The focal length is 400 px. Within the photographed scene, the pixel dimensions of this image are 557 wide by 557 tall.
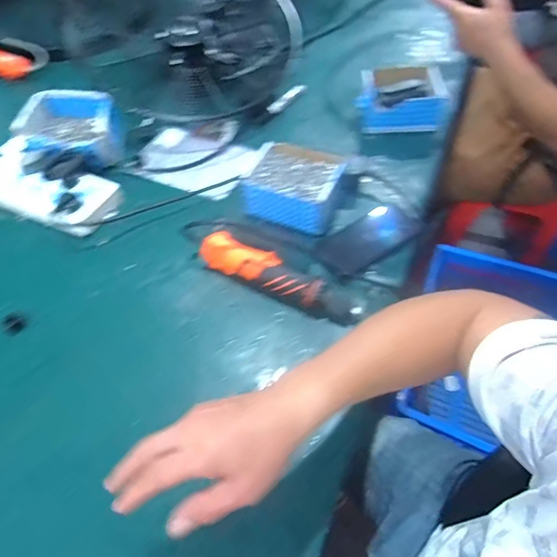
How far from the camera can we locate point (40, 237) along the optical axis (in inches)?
26.13

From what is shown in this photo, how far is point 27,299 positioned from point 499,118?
3.690 ft

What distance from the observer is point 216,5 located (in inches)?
37.86

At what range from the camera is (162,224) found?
25.74 inches

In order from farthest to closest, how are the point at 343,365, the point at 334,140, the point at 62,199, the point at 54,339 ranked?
1. the point at 334,140
2. the point at 62,199
3. the point at 54,339
4. the point at 343,365

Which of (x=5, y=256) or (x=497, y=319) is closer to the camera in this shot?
(x=497, y=319)

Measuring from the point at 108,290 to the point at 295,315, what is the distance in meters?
0.283

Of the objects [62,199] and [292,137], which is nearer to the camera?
[62,199]

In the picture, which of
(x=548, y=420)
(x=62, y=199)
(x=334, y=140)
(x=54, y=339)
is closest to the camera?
(x=548, y=420)

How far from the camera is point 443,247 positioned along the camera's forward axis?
1.071 meters

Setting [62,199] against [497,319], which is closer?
[497,319]

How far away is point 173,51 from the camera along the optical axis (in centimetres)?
85.4

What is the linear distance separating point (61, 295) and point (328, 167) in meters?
0.454

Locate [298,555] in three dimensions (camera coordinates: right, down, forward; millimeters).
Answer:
(21, 289, 420)

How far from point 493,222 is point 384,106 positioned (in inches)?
45.95

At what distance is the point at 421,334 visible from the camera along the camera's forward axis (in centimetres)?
38.6

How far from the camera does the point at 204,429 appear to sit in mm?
289

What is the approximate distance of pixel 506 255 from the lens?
5.824 feet

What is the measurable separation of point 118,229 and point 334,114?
50.4 cm

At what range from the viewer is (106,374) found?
0.556 m

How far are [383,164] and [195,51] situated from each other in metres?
0.469

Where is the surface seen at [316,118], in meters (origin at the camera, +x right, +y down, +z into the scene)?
(0.080, -0.337, 0.845)

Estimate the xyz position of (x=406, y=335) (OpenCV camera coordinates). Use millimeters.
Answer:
(123, 55, 388)
